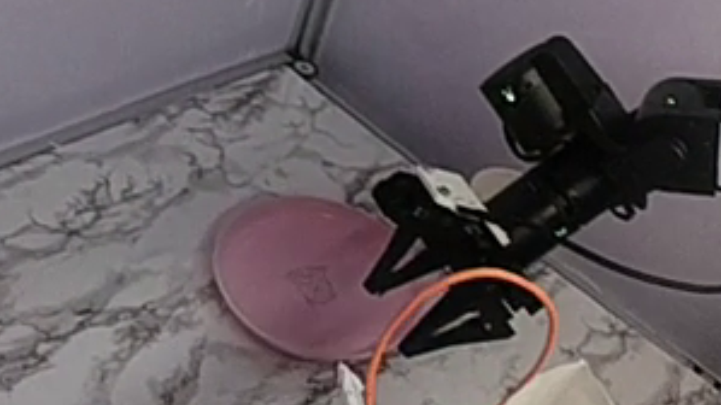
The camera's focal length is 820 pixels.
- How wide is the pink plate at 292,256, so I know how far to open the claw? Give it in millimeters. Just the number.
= 180
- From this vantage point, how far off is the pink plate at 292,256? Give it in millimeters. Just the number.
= 759
